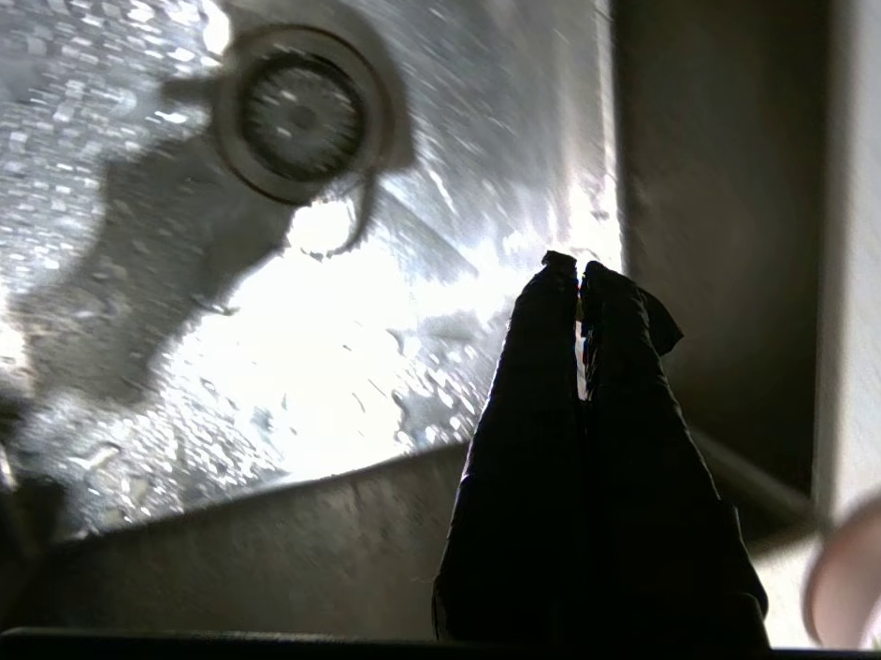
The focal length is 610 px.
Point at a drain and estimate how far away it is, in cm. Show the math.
Position in the image: (299, 97)
Endpoints: (301, 27), (301, 203)
Size in pixels = 203 − 27 = 176 px
Real size ≈ 11.3 cm
Distance from the camera = focal length × real size / size in pixels = 610 × 11.3 / 176 = 39.2 cm
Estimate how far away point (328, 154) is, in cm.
42.1
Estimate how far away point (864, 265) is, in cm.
33.8
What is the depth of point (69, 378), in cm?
39.7
